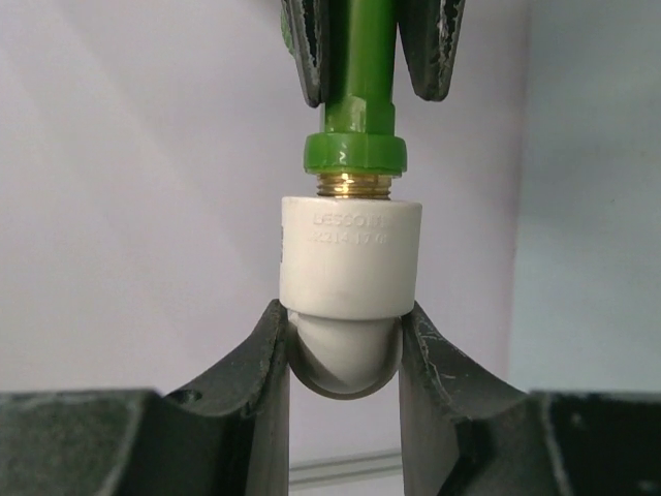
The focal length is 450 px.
Between the short white pipe fitting at 351,258 and the point at 508,309, the lens is nearest to the short white pipe fitting at 351,258.
The camera depth at the point at 76,367 is 0.677 meters.
The distance between the lens and the point at 445,267 is 0.738 meters.
The distance from the camera to the point at 422,361 comes out to 0.092 meters.
The distance from the camera to the point at 492,367 comes out to 0.793 meters.
Of the point at 129,103 and the point at 502,241, the camera is closer to the point at 129,103.
Straight-line distance, the short white pipe fitting at 351,258 to the point at 422,361: 0.033 meters.
The Euclidean distance from the point at 508,309 to the point at 76,367 measures 0.697 meters.
